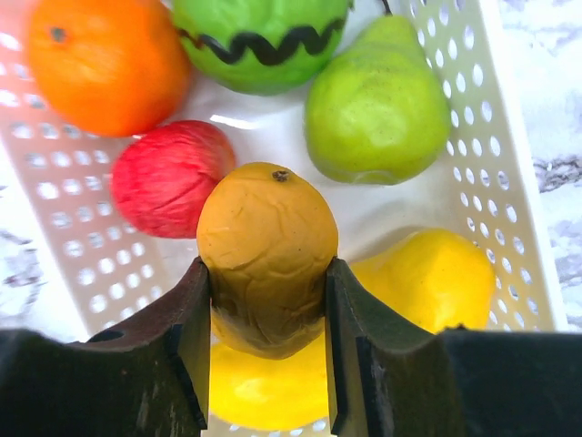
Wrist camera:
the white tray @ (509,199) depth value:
14.8 cm
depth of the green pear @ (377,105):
15.0 cm
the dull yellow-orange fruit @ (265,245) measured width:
4.7 cm
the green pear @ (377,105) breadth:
6.5 cm
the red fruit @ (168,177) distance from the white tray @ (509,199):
15.2 cm
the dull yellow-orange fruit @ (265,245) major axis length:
7.4 cm
